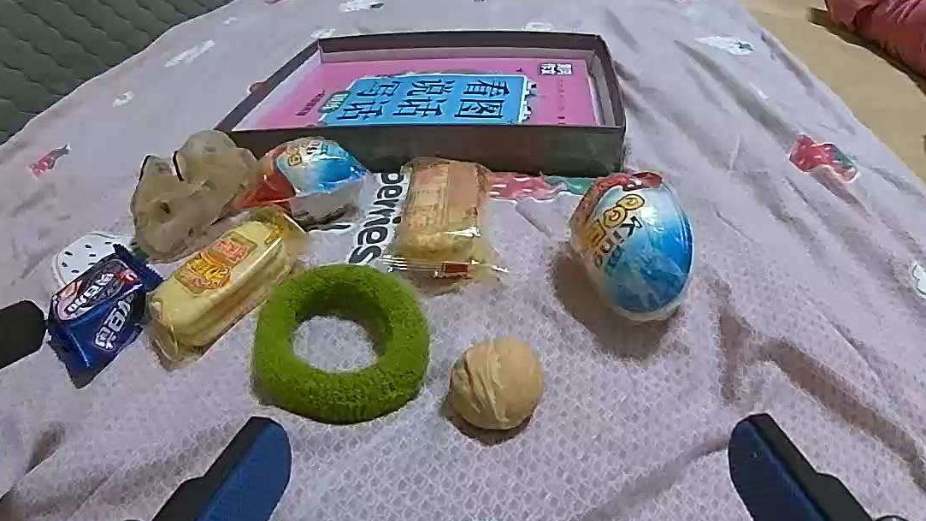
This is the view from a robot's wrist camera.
So how far away from us is the pink book in this picture? I need it in inches.
17.1
I need to know which is nearer the camera, the beige scrunchie or the shallow dark box.
beige scrunchie
How far off is the blue Oreo packet @ (98, 321) from whoever took this picture? I need it in inches.
7.8
Edge to edge, how wide is the walnut? I need it in inches.
1.2
Need to know the nearer one: the yellow cake packet @ (222, 287) or the walnut.
walnut
